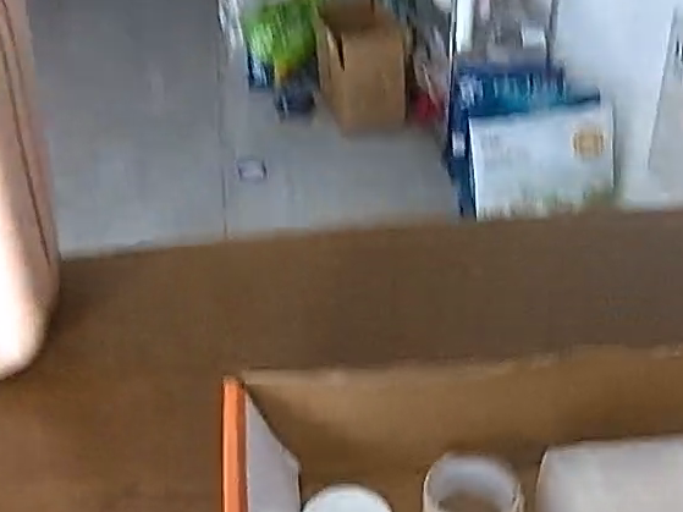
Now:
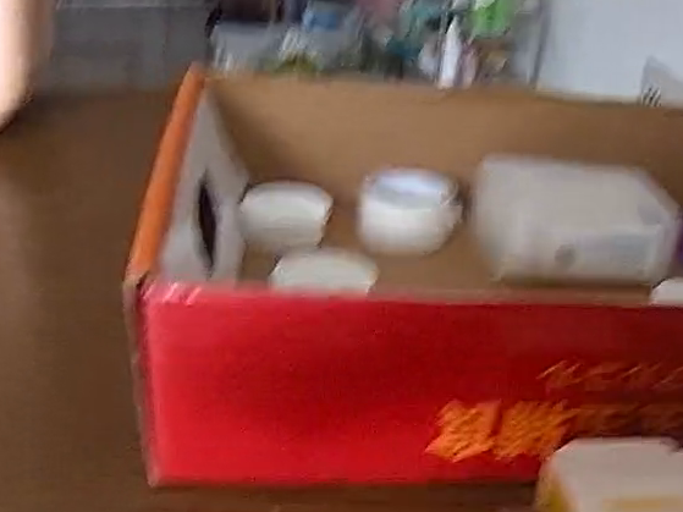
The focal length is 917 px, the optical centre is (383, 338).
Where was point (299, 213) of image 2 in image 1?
out of view
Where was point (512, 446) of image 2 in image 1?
out of view
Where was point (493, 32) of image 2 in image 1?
out of view
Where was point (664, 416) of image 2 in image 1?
out of view
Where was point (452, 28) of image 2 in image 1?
out of view
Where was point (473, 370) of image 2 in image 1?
out of view
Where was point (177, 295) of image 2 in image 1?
out of view
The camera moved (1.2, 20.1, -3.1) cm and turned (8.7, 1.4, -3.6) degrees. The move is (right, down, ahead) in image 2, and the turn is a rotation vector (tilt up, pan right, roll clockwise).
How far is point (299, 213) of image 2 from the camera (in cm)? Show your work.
In image 1: out of view, so can't triangulate
Estimated depth ~ 41.7 cm
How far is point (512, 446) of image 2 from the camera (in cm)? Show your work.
In image 1: out of view, so can't triangulate
Estimated depth ~ 27.9 cm
